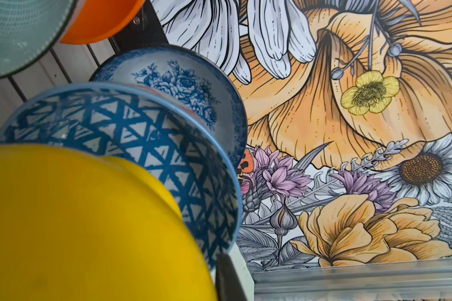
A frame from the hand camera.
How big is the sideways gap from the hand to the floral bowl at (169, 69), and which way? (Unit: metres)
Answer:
Left: 0.024 m.
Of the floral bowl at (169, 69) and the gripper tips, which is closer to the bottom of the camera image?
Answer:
The gripper tips.
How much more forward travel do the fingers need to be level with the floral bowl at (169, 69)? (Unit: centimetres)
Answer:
Approximately 14.4 cm.
